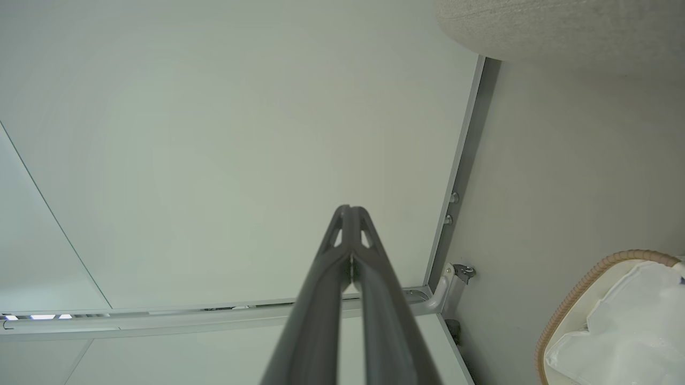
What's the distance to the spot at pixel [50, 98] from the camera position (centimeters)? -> 56.5 cm.
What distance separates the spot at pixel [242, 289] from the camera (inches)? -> 36.6 in.
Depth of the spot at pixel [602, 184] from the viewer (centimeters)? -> 43.0 cm.
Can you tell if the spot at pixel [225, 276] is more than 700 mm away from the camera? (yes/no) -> Yes.
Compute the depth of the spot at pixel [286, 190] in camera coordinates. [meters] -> 0.756 m.
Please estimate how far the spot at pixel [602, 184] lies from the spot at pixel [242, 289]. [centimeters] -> 100.7 cm.
